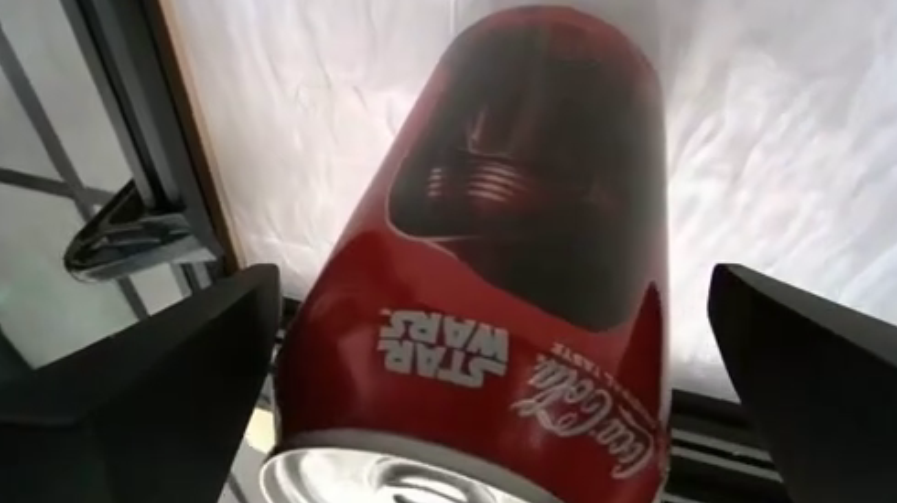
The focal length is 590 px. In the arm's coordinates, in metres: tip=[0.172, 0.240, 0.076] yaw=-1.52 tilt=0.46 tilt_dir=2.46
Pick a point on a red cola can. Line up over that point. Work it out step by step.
Red cola can: at (524, 198)
Spot straight below the gripper: (488, 288)
Error right in the picture ≈ 0.004 m
Error up in the picture ≈ 0.019 m
Picture right, in the arm's axes = (cos(yaw), sin(yaw)) = (cos(-1.52), sin(-1.52)) = (0.051, -0.999)
Picture up, in the arm's axes = (-sin(yaw), cos(yaw)) = (0.999, 0.051)
Move = error right · picture right + error up · picture up = 0.004 · (0.051, -0.999) + 0.019 · (0.999, 0.051) = (0.019, -0.003) m
New position = tip + move = (0.172, 0.240) + (0.019, -0.003) = (0.191, 0.237) m
Length of the move = √(0.019² + (-0.003)²) = 0.019 m
Lined up already (within 0.02 m)? 0.019 < 0.02, so yes
